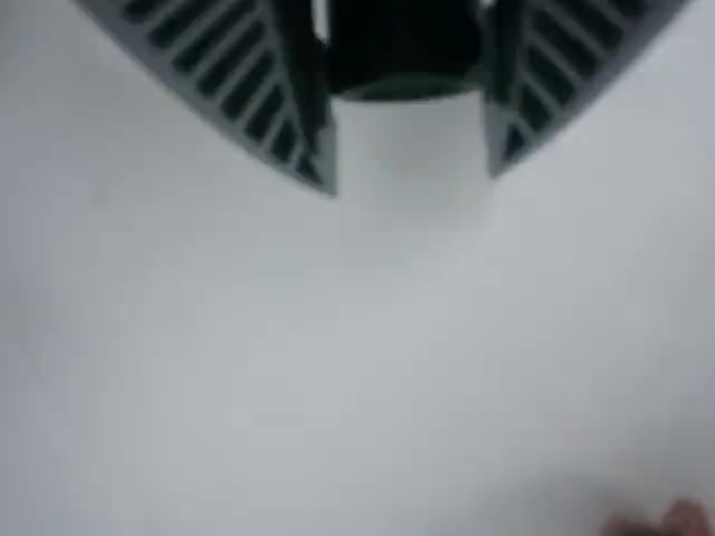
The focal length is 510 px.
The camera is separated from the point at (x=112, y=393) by 6.4 inches.
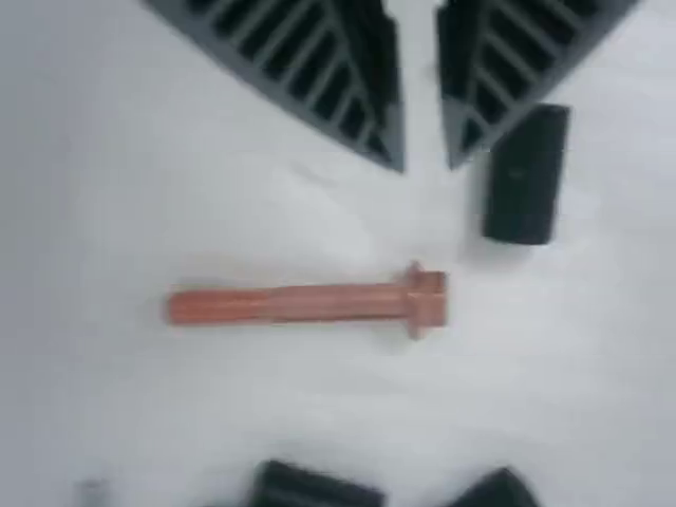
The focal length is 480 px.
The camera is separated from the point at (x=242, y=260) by 10.7 inches.
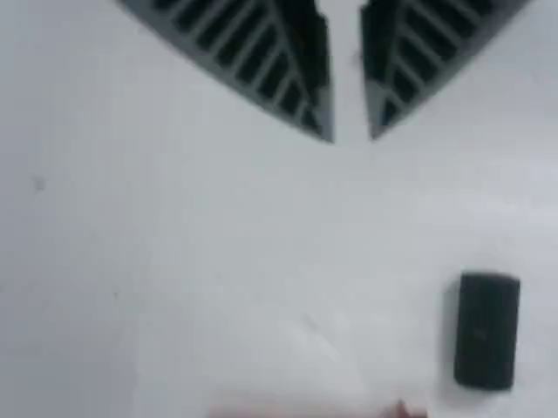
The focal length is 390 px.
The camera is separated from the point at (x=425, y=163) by 10.5 inches.
